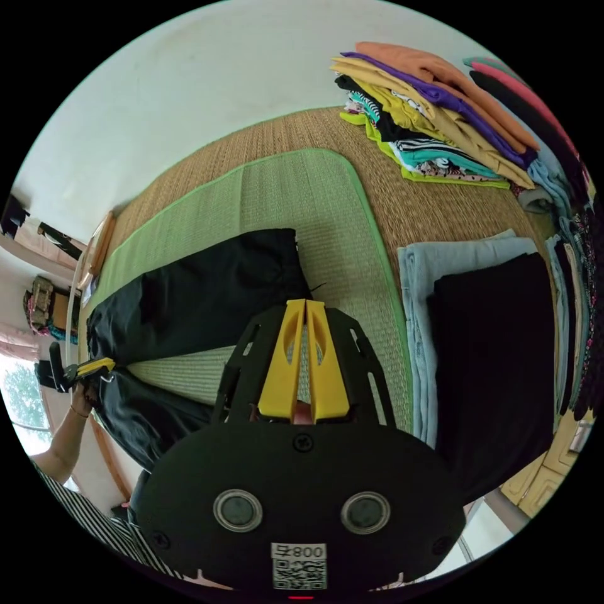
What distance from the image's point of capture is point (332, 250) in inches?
10.51

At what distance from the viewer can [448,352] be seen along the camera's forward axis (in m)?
0.145

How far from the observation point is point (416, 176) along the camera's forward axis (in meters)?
0.251

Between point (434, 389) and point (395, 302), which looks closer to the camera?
point (434, 389)

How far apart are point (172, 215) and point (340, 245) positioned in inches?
19.37

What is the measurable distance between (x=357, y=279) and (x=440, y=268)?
0.378ft

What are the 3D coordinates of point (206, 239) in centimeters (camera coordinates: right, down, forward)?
(-21.1, -14.8, 33.0)

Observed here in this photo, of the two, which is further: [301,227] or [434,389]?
[301,227]

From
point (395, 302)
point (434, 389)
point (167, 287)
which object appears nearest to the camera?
point (434, 389)

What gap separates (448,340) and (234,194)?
470 mm

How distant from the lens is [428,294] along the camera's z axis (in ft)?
0.600

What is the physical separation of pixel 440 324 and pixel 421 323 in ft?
0.096

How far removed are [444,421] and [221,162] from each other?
2.451 feet

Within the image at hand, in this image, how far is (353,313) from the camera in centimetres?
24.3

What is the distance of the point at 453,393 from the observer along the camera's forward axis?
135 mm

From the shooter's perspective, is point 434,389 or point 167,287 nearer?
point 434,389

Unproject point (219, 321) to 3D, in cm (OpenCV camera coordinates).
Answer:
(-14.2, 2.1, 27.5)

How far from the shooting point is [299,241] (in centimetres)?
28.1

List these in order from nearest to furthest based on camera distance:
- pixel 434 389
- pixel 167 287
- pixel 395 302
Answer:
pixel 434 389
pixel 395 302
pixel 167 287

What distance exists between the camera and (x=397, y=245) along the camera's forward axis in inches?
9.82

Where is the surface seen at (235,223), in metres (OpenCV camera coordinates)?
(-0.141, -0.173, 0.320)

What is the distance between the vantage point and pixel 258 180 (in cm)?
33.4

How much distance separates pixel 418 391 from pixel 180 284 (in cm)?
45.4
